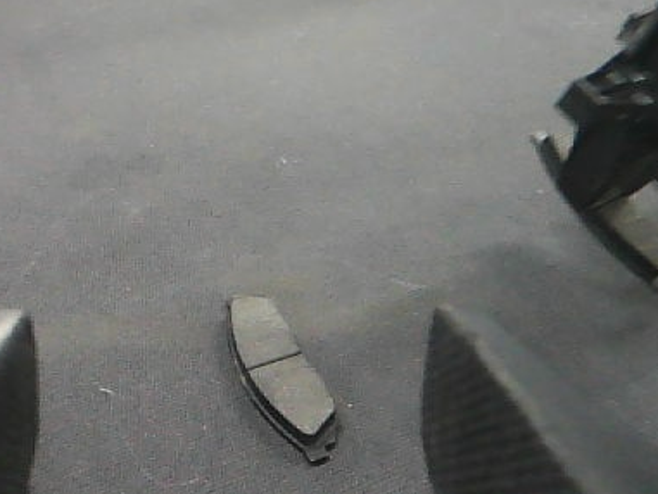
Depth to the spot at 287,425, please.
0.431 m
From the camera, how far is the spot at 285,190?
0.594 m
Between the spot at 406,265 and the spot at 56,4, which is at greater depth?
the spot at 56,4
